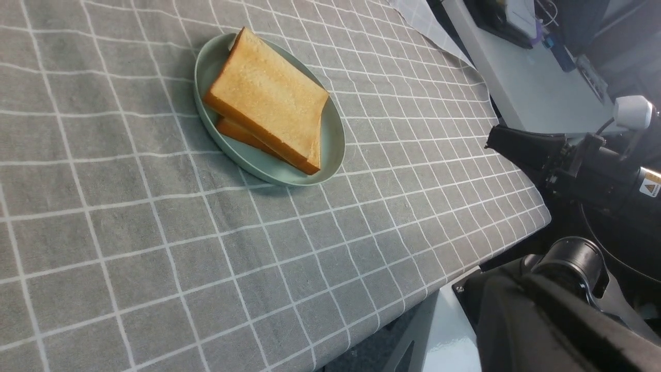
> Looking at this photo, would you say the spot at (362, 15) is nearer to the camera than the spot at (424, 207)?
A) No B) Yes
A
> I want to know how far the spot at (139, 216) is from the camera.
A) 62 cm B) 36 cm
B
> what's the gap in depth from the spot at (54, 20) to the spot at (477, 285)
A) 90 cm B) 42 cm C) 20 cm D) 193 cm
C
> Along the viewing direction, how far away is the spot at (152, 263)?
A) 25 cm B) 35 cm
B
> how far the spot at (152, 263) from the spot at (477, 285)
A) 10 cm B) 25 cm C) 16 cm D) 39 cm
D
> distance from camera to the spot at (255, 31)?
A) 57 cm B) 29 cm C) 112 cm
A
> From the spot at (362, 15), how far is the spot at (54, 20)?
A) 13 cm B) 27 cm C) 7 cm D) 55 cm
D
